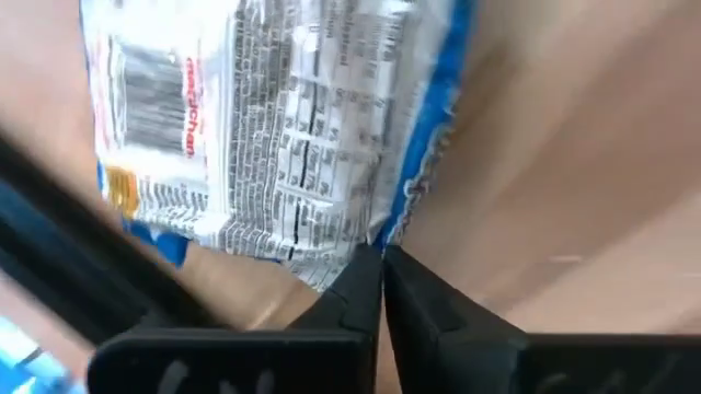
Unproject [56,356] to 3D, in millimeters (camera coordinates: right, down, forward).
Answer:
(-195, 103, 231)

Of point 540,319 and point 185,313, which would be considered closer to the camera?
point 540,319

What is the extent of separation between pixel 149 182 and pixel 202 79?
3.6 cm

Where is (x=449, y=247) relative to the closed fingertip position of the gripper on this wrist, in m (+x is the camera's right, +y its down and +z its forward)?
(0.022, -0.003, 0.010)

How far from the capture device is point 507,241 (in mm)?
112

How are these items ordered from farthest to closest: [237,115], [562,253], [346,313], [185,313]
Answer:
[185,313]
[562,253]
[237,115]
[346,313]

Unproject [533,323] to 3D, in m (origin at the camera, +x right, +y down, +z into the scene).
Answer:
(0.062, 0.042, 0.121)

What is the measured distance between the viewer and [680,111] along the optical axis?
3.33 inches

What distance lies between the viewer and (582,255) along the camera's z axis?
0.106 metres

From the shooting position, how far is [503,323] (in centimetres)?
6.2

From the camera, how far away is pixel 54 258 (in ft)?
0.588

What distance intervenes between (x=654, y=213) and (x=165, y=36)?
5.32 inches

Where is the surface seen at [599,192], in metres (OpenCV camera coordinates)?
(0.068, -0.002, 0.098)

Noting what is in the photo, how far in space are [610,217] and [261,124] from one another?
9.9cm

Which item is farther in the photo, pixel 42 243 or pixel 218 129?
pixel 42 243

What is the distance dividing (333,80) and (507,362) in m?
0.066

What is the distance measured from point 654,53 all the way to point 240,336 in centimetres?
10.6

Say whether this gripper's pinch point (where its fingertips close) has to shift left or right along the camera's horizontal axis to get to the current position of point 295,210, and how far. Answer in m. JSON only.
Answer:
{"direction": "left", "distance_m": 0.025}

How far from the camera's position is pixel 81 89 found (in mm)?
145

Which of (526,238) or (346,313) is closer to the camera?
(346,313)

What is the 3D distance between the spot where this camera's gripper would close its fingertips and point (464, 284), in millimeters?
34

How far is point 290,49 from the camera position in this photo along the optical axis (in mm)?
80

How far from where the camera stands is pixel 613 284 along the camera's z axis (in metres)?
0.106

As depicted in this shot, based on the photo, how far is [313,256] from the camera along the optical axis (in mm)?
98

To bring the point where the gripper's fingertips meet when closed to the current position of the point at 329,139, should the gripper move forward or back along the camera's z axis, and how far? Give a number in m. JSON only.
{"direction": "back", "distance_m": 0.023}

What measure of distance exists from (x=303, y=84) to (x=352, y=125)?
0.015 metres

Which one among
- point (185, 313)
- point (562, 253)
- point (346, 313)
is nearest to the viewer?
point (346, 313)
